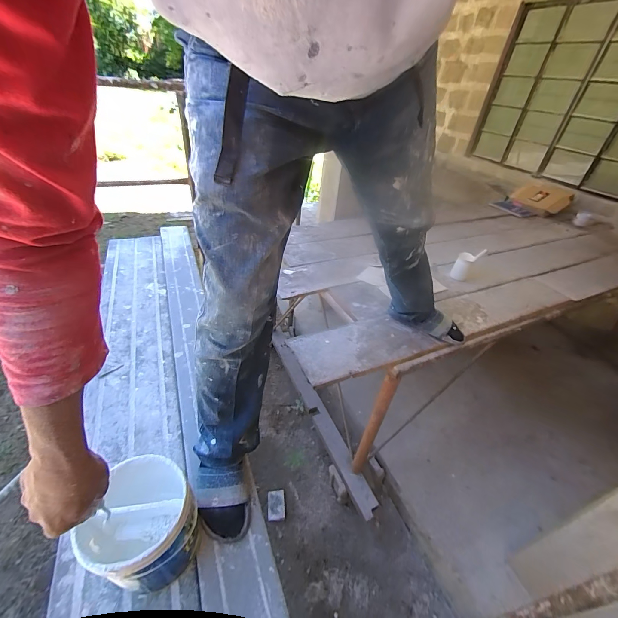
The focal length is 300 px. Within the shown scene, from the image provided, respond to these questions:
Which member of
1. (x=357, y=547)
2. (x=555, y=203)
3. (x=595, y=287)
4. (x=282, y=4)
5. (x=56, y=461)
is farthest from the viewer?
(x=555, y=203)

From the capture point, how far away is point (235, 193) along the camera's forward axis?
39.4cm

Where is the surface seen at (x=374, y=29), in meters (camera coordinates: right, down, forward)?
(0.045, -0.191, 0.209)

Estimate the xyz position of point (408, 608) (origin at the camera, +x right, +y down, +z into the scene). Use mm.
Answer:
(377, 1134, 1155)

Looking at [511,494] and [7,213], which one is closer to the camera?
[7,213]

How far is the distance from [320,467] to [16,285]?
153.8 centimetres

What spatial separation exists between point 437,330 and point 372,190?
621mm

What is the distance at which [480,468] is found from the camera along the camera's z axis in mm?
1442

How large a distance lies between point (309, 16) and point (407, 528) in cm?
167.9

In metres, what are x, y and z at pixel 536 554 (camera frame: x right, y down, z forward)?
(0.780, 0.842, 1.047)

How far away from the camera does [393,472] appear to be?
142.3 centimetres

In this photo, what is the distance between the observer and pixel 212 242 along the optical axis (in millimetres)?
431

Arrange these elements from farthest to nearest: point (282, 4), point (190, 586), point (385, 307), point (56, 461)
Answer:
point (385, 307), point (190, 586), point (56, 461), point (282, 4)

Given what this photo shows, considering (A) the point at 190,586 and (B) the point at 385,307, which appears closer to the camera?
(A) the point at 190,586

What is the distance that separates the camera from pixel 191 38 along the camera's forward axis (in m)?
0.385

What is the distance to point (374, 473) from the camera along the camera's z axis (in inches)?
57.28

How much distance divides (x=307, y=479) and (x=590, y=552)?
1.027 m

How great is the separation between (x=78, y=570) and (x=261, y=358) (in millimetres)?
519

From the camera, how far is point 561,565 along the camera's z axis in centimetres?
92.8

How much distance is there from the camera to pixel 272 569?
1.994 feet

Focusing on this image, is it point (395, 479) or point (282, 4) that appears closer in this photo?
point (282, 4)

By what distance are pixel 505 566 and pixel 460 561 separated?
155 millimetres

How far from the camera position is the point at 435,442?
1542 millimetres
